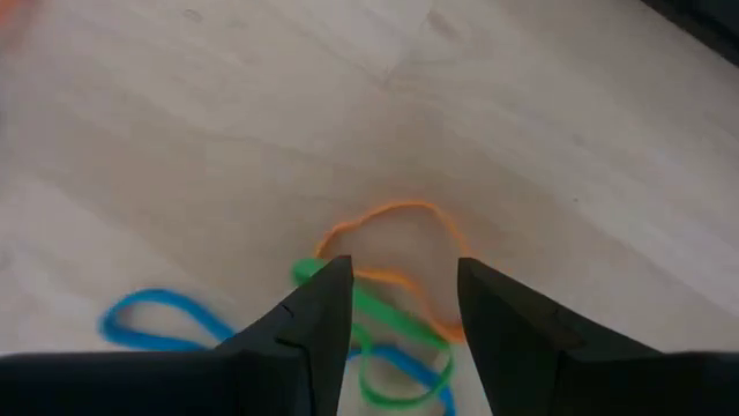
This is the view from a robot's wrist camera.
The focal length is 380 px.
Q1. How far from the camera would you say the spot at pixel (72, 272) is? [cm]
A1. Approx. 14.3 cm.

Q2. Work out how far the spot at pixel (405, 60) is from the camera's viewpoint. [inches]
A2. Approx. 4.7 in.

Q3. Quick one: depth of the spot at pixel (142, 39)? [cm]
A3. Approx. 12.5 cm.

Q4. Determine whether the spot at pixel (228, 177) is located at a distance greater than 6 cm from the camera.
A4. Yep.

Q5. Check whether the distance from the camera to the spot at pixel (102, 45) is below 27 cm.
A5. Yep.

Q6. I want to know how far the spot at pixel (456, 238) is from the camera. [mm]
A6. Approx. 130 mm.

